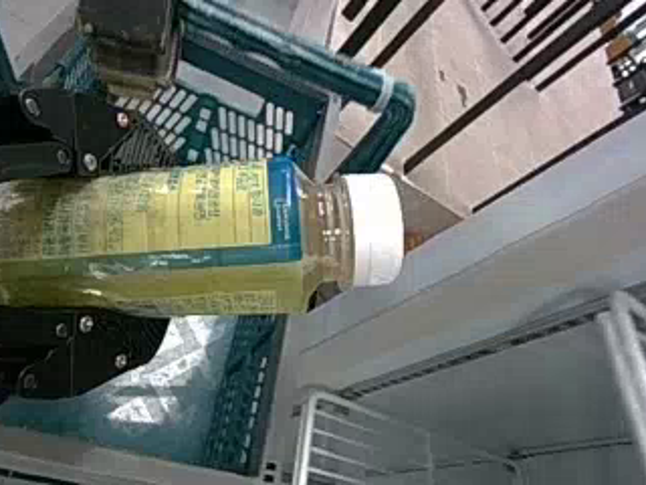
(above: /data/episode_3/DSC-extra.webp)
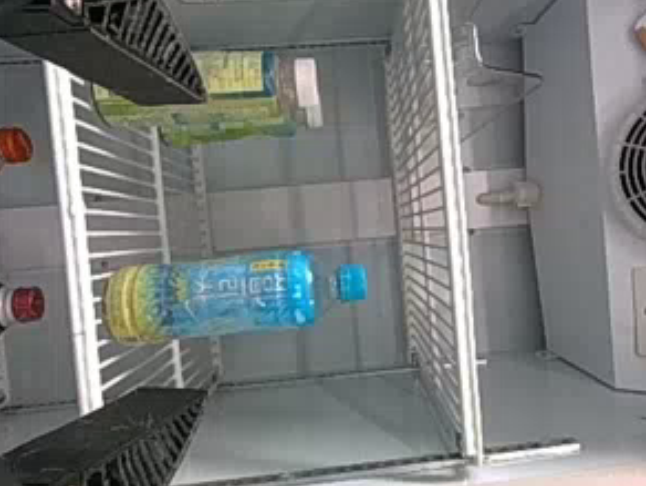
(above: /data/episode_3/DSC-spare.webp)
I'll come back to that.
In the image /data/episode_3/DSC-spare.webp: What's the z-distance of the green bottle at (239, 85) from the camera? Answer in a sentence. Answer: Looking through the camera, the green bottle at (239, 85) is about 39.8 cm away.
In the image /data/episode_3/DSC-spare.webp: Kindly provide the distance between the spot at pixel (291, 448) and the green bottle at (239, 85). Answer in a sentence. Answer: Going straight from the spot at pixel (291, 448) to the green bottle at (239, 85) covers 33.4 cm.
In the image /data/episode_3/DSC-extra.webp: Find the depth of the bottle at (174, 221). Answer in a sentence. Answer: The range from the camera to the bottle at (174, 221) is 13.5 cm.
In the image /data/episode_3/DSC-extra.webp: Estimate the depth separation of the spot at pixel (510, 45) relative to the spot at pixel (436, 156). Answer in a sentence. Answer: The extra depth of the spot at pixel (510, 45) over the spot at pixel (436, 156) is 127.9 cm.
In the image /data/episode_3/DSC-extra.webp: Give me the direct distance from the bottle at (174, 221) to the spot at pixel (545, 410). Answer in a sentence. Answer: The segment joining the bottle at (174, 221) and the spot at pixel (545, 410) has a length of 43.7 cm.
